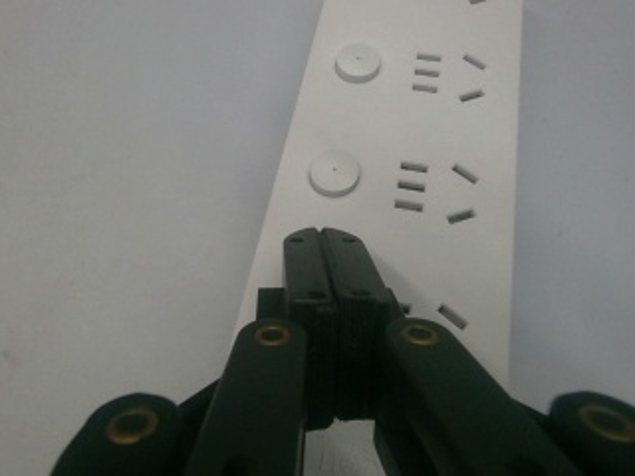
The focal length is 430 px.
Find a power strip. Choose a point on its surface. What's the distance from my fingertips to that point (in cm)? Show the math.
Where the fingertips would meet: pixel (304, 271), depth ≈ 11.2 cm
Power strip: pixel (395, 173), depth ≈ 12.9 cm
Forward = object depth - fingertip depth = 12.9 - 11.2 = 1.7 cm
Right of the fingertips ≈ 2.9 cm
Down from the fingertips ≈ -2.8 cm
Straight-line distance = sqrt(forward^2 + right^2 + down^2) = sqrt(1.7^2 + 2.9^2 + (-2.8)^2) = 4.4 cm
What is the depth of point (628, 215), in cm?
15.3
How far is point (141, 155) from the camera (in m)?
0.17
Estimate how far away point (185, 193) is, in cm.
16.6
